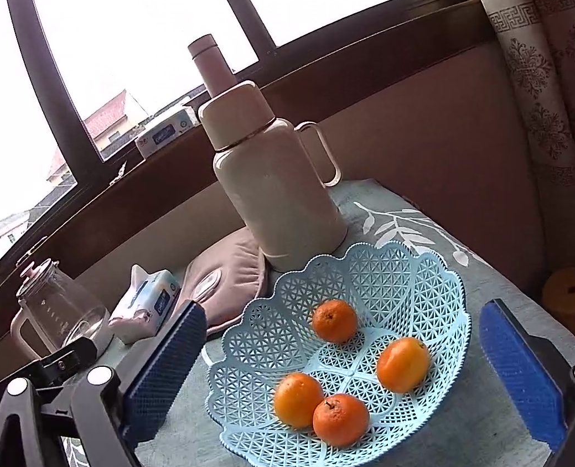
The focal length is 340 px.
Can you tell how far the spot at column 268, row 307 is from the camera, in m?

About 0.332 m.

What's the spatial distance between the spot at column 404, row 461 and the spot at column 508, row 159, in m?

Approximately 0.816 m.

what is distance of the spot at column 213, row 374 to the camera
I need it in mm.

Depth: 272 mm.

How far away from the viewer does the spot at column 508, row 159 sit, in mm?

It's roughly 728 mm from the lens.

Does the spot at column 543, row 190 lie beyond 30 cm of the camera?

Yes

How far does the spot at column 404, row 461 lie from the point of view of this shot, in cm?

Its depth is about 17.6 cm.

